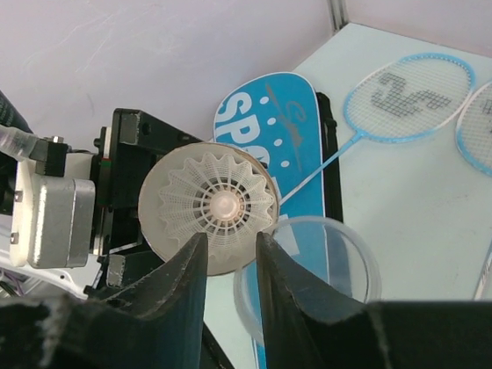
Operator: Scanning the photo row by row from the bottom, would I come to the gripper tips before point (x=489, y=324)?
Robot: No.
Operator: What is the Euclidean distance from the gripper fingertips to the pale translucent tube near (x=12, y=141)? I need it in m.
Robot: About 0.113 m.
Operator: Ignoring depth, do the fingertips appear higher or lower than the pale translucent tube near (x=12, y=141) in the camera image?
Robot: Lower.
